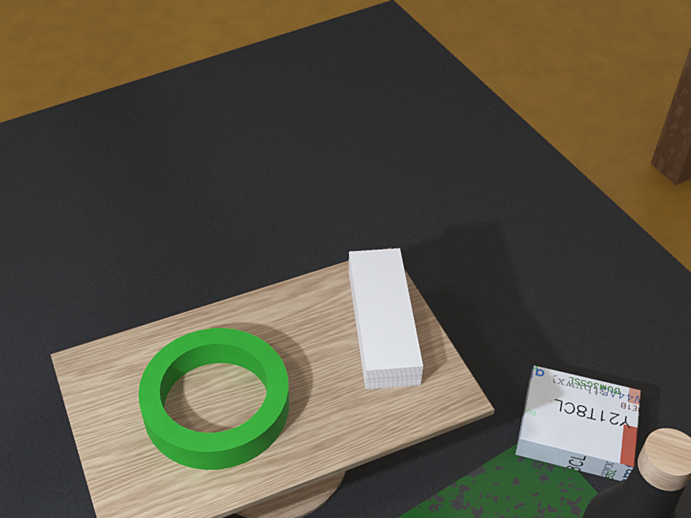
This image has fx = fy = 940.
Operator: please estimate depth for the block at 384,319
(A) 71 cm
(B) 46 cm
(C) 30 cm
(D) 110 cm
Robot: (A)
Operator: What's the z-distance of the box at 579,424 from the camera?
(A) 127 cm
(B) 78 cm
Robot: (B)
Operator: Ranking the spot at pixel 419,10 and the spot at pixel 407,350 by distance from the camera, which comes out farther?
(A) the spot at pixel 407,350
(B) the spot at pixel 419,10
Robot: (B)
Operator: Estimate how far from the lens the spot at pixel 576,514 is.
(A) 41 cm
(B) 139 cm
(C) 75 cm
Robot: (C)
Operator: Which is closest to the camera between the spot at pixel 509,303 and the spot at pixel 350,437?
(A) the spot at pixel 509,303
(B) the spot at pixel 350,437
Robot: (B)
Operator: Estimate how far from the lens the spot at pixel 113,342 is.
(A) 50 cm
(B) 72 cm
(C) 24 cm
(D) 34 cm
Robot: (B)
